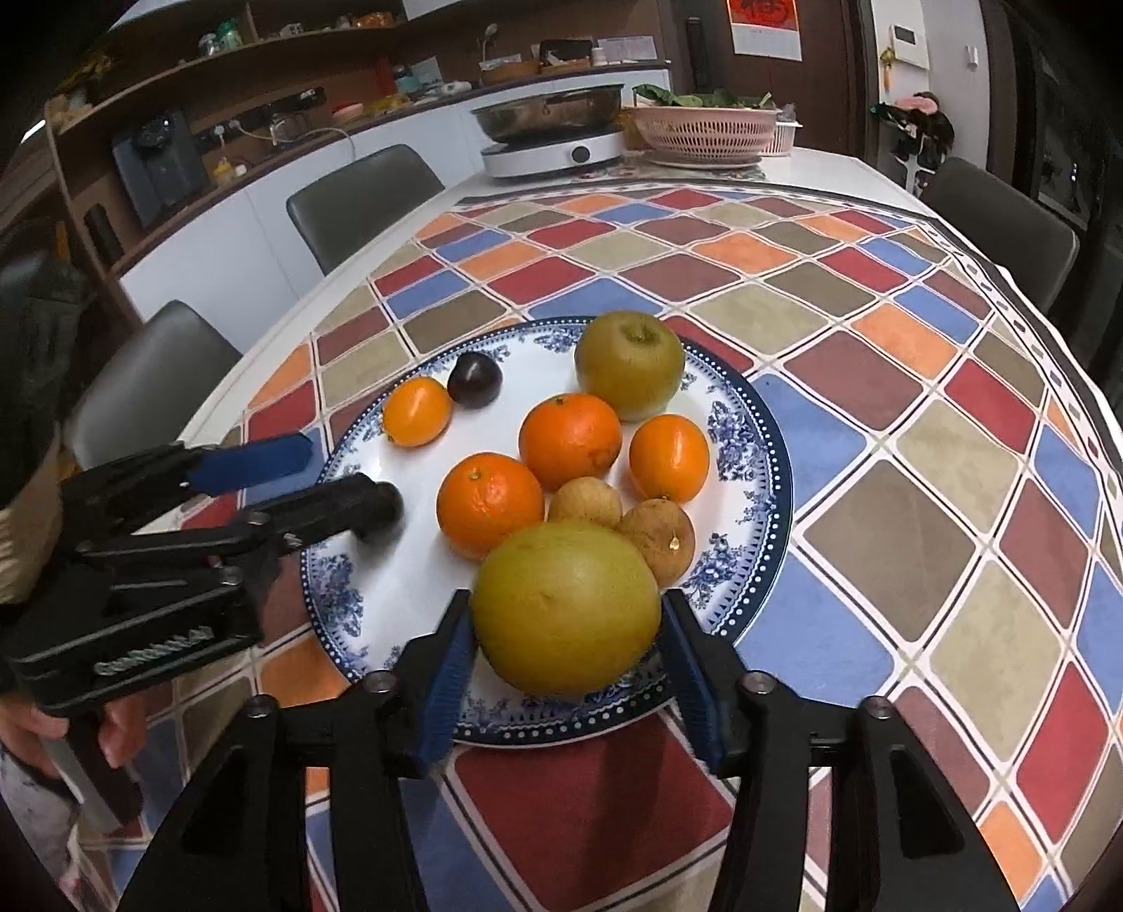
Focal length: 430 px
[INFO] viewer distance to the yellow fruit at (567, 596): 4 in.
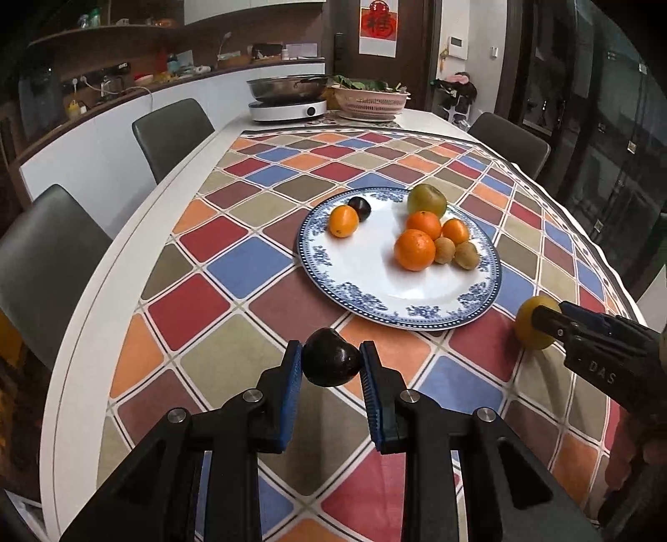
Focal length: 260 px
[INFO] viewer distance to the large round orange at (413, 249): 9 in.
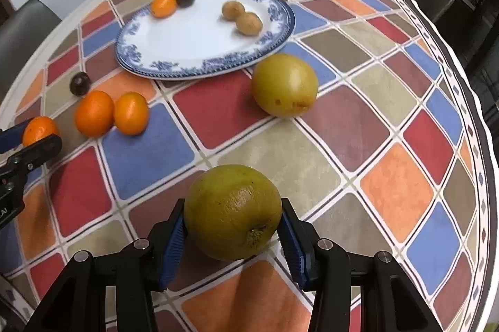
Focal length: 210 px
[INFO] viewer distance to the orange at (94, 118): 6 in.
